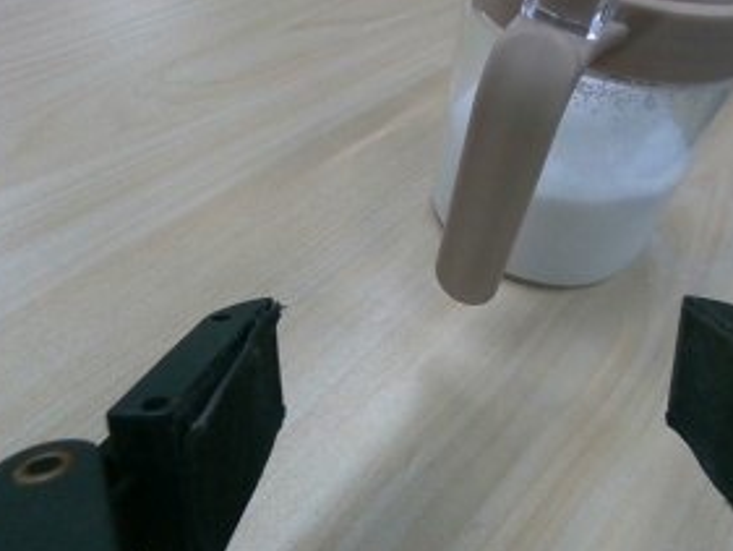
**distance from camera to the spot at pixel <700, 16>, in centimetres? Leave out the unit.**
11.0

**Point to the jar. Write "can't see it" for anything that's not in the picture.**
<585, 173>

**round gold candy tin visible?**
No.

